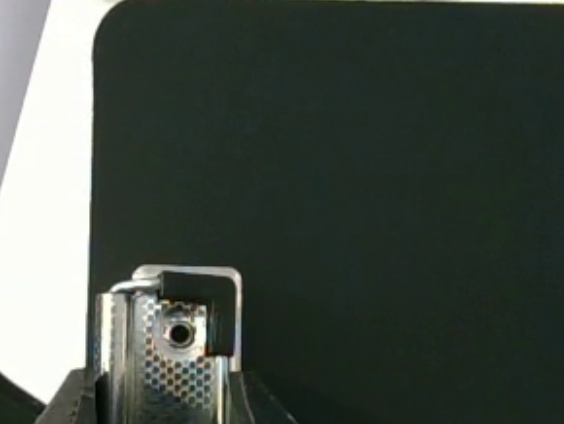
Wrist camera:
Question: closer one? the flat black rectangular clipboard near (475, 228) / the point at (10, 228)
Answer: The flat black rectangular clipboard near (475, 228)

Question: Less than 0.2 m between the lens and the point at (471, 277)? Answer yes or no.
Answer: Yes

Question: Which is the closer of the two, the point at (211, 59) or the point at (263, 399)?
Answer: The point at (263, 399)

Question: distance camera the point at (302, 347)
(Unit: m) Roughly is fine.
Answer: 0.15 m

